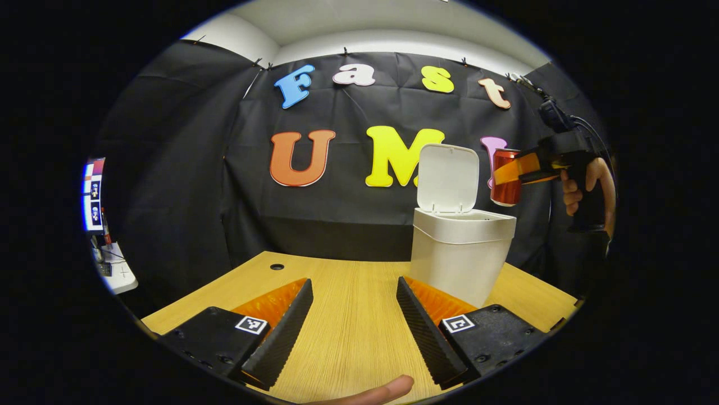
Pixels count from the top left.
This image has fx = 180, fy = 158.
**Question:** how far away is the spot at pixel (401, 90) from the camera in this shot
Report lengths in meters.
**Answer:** 0.67m

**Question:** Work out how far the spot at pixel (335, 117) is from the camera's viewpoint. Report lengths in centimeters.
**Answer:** 69cm

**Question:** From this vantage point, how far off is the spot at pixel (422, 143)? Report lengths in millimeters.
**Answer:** 653mm

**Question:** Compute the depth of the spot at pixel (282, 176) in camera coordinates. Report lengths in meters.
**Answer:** 0.67m

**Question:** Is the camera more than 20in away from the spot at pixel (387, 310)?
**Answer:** No

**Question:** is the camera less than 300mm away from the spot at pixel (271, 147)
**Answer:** No

